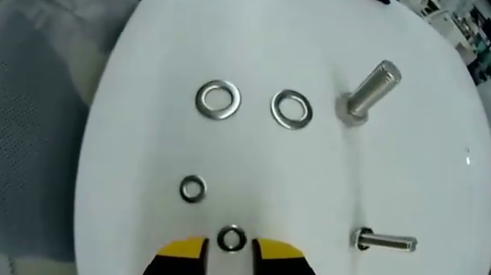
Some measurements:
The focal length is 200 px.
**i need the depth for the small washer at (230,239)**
It's 12.3 cm away.

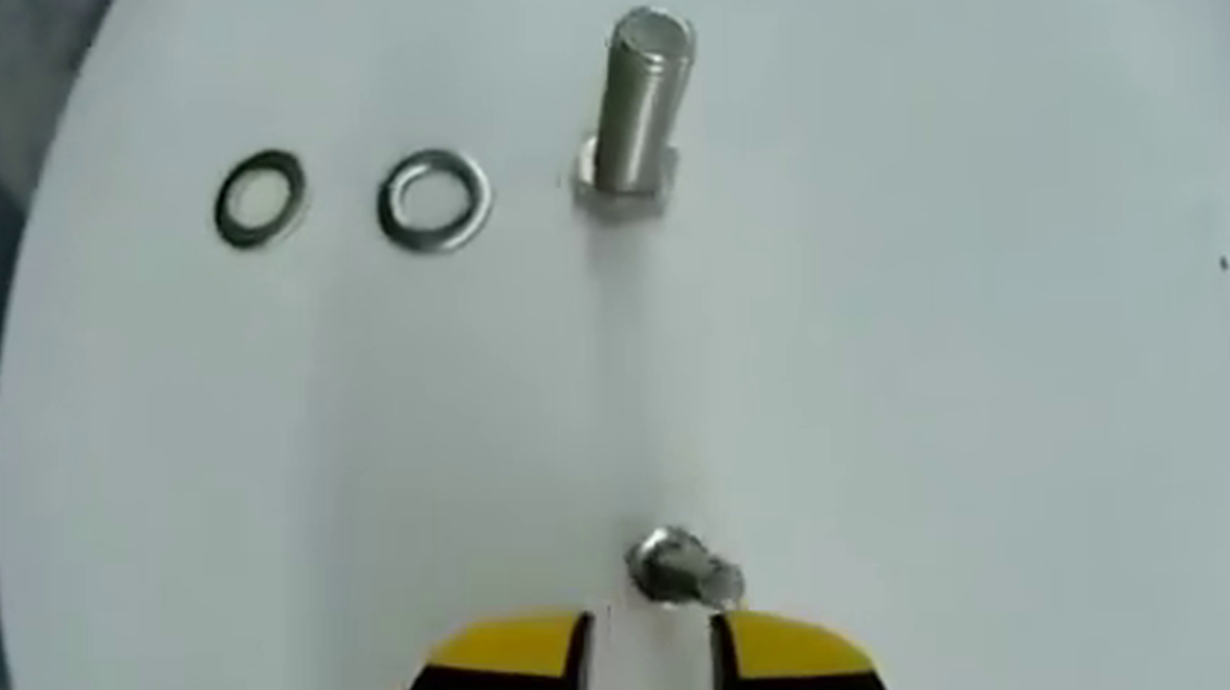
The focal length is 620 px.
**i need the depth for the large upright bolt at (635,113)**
It's 14.4 cm away.

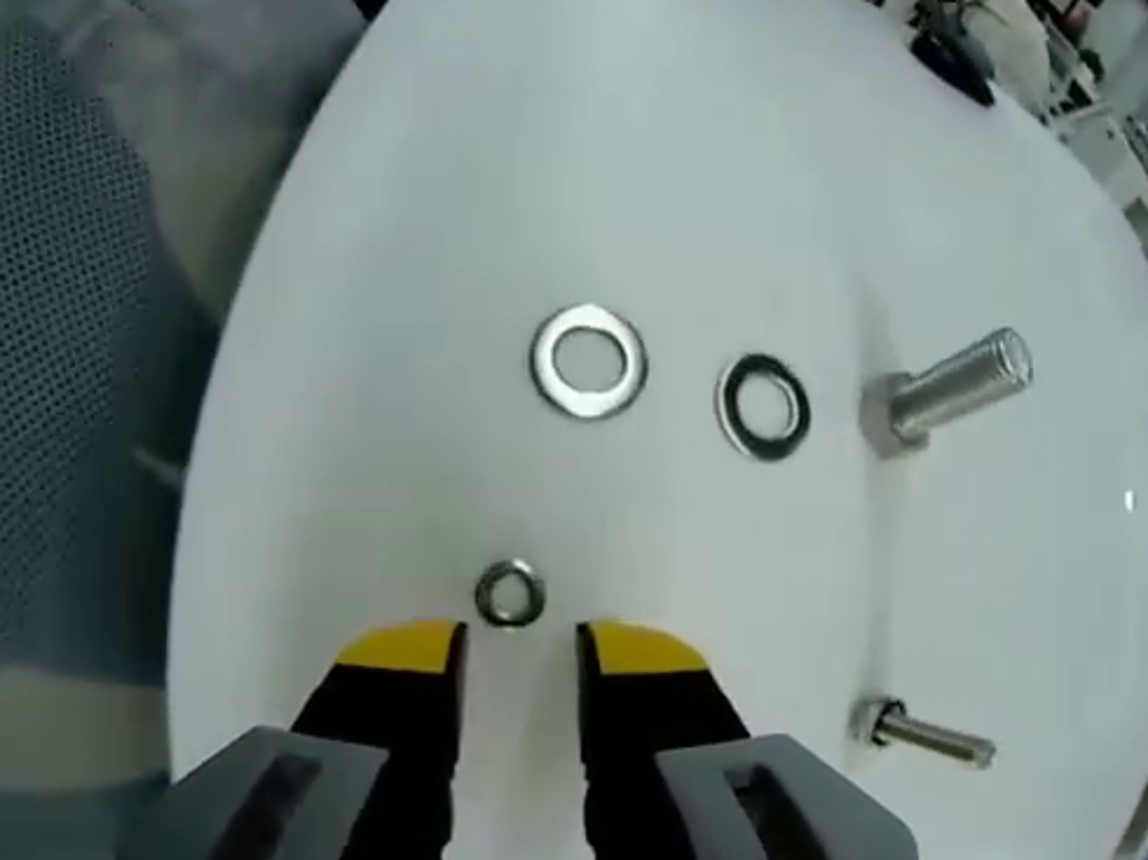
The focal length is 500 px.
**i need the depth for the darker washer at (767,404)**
It's 14.6 cm away.

